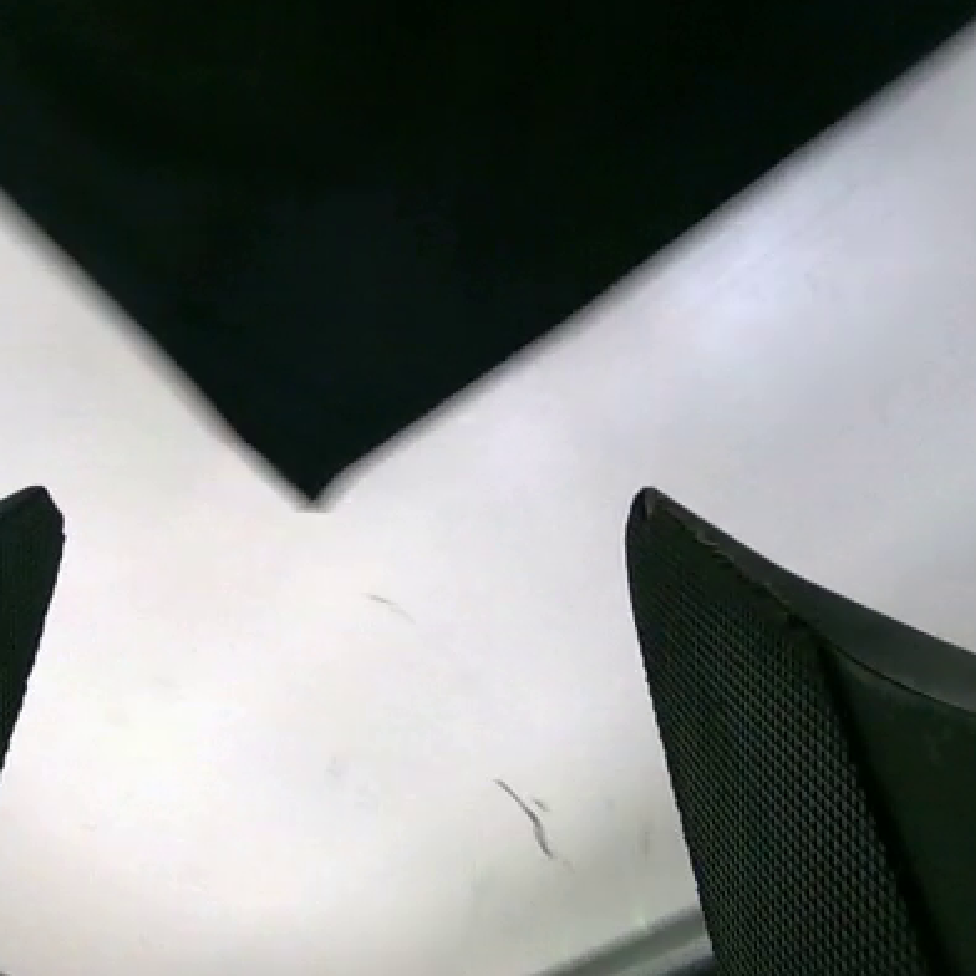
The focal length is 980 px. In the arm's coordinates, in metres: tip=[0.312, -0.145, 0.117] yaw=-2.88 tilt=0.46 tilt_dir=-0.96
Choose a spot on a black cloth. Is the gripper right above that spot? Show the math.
Black cloth: at (357, 73)
Where the gripper would land: (424, 280)
Error right in the picture ≈ -0.016 m
Error up in the picture ≈ 0.049 m
Picture right, in the arm's axes = (cos(yaw), sin(yaw)) = (cos(-2.88), sin(-2.88)) = (-0.966, -0.259)
Picture up, in the arm's axes = (-sin(yaw), cos(yaw)) = (0.259, -0.966)
Move = error right · picture right + error up · picture up = -0.016 · (-0.966, -0.259) + 0.049 · (0.259, -0.966) = (0.028, -0.043) m
New position = tip + move = (0.312, -0.145) + (0.028, -0.043) = (0.340, -0.188) m
Distance to move = √(0.028² + (-0.043)²) = 0.051 m
Lined up (within 0.02 m)? 0.051 ≥ 0.02, so no
